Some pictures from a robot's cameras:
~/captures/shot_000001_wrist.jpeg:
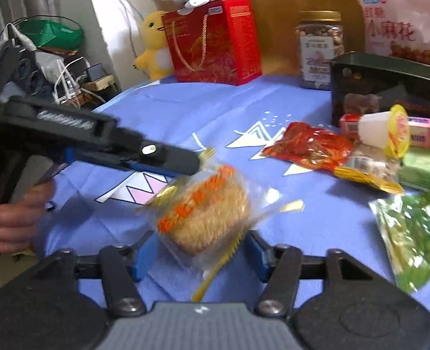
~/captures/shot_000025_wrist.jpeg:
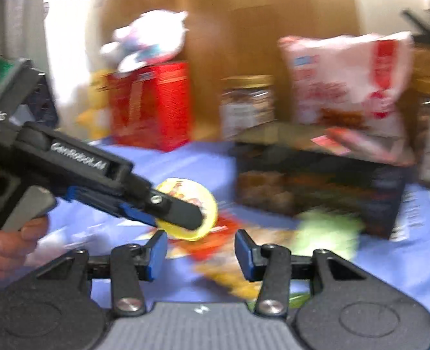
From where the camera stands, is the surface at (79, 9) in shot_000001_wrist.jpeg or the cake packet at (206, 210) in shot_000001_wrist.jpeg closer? Pretty sure it's the cake packet at (206, 210) in shot_000001_wrist.jpeg.
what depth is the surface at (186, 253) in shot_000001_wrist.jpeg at Roughly 13.2 cm.
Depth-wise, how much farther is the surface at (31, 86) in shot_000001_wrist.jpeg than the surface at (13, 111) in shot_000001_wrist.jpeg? Roughly 52.4 cm.
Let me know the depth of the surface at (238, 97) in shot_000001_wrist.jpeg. 39.9 cm or so.
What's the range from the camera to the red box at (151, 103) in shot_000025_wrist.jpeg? Maybe 48.0 cm.
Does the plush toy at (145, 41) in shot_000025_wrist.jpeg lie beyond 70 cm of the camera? no
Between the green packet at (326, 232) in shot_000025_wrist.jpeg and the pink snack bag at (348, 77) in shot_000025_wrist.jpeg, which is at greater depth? The pink snack bag is the more distant one.
